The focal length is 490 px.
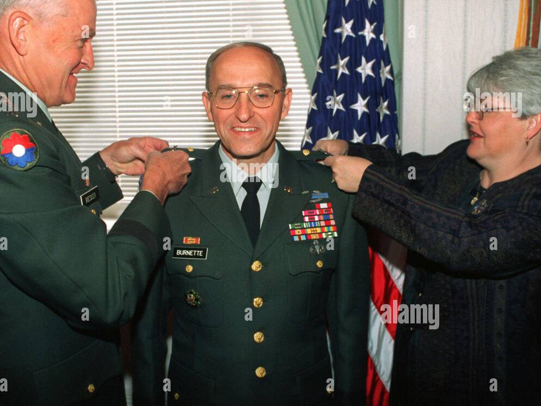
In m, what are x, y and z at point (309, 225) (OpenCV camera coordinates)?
(0.16, 0.09, 2.03)

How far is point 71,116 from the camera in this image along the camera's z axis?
12.1ft

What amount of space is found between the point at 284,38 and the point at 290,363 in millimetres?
2308

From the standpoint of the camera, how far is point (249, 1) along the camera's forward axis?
340 cm

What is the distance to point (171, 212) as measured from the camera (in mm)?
2016

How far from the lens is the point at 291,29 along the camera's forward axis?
3258 millimetres

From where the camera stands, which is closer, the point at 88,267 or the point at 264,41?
the point at 88,267

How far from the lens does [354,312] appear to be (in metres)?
2.11

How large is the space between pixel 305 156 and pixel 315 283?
59cm

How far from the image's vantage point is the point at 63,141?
1657mm

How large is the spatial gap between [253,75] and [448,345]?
1467mm

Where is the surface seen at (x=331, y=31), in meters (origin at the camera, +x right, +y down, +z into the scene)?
(0.38, -1.07, 3.07)

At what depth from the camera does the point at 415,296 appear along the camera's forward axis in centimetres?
236

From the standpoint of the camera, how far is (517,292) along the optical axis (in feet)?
6.97

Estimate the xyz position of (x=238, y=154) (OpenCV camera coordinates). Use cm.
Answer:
(-13, -19, 193)

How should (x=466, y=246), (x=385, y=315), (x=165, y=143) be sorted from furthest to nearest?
(x=385, y=315)
(x=165, y=143)
(x=466, y=246)

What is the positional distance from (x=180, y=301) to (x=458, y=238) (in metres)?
1.14

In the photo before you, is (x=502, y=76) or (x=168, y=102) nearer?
(x=502, y=76)

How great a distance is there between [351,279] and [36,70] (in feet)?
4.71

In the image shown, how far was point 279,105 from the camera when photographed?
1951 millimetres

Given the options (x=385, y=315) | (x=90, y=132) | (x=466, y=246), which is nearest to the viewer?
(x=466, y=246)

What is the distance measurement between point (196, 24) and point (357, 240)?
2.16 meters
